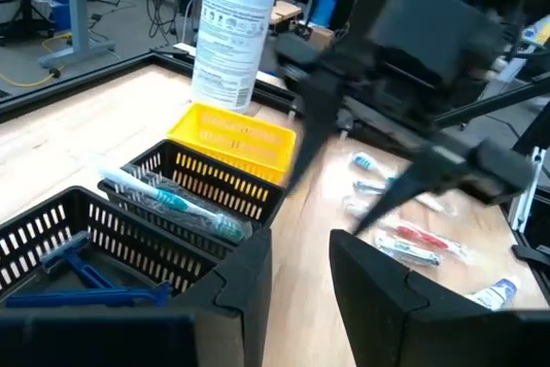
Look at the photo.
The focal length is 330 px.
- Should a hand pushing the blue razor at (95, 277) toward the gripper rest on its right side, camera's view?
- no
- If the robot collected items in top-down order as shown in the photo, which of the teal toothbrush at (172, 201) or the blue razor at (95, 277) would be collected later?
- the blue razor
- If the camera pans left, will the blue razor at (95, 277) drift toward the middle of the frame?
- yes
